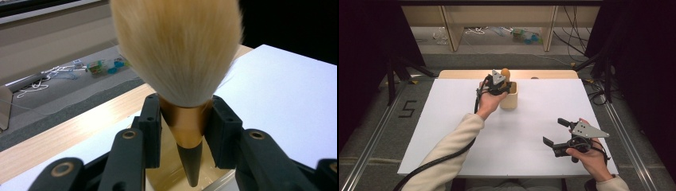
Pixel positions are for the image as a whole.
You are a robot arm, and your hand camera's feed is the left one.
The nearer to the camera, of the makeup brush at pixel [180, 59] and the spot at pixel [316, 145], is the makeup brush at pixel [180, 59].
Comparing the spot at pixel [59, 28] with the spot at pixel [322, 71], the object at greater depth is the spot at pixel [59, 28].
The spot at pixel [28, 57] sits 115cm from the camera.
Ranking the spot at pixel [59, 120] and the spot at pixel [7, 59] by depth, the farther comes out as the spot at pixel [59, 120].
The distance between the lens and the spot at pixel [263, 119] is 27cm.
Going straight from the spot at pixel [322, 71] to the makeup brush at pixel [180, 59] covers 42cm.
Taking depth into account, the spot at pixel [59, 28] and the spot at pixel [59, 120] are 67cm apart.
